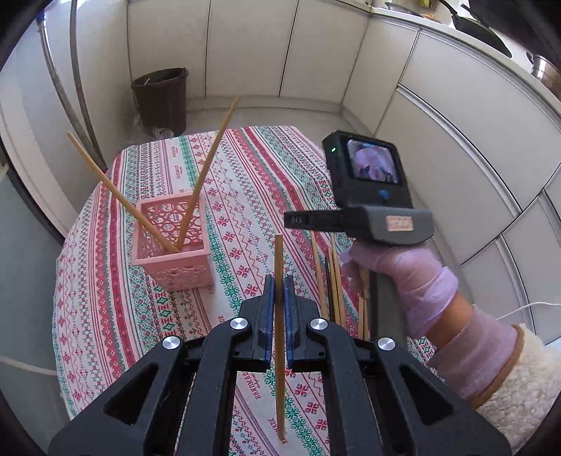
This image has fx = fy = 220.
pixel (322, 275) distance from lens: 297 mm
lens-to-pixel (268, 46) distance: 779 mm
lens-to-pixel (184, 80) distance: 674 mm
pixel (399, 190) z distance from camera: 186 mm
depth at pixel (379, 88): 818 mm
